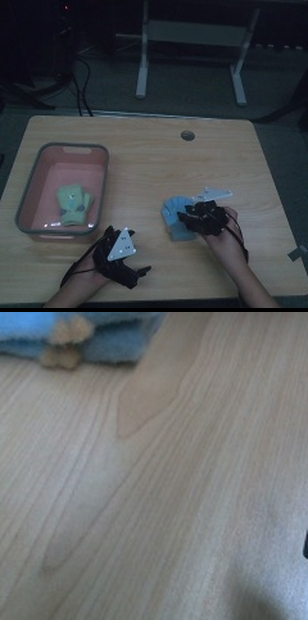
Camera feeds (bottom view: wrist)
The point at <137, 505> lies at roughly 12.8cm from the camera.
distance from the point at <0, 465> to the point at <242, 507> is roughly 8.9cm
In the depth comparison of the point at <0, 465> and the point at <83, 600>, the closer one is the point at <83, 600>.
The distance from the camera to the point at <197, 556> is 11.8cm.
Relative to the camera, the point at <70, 336> sits at a depth of 15.4cm.
The depth of the point at <242, 507> is 13.0cm.
The point at <298, 527> has a depth from the camera of 12.7cm.
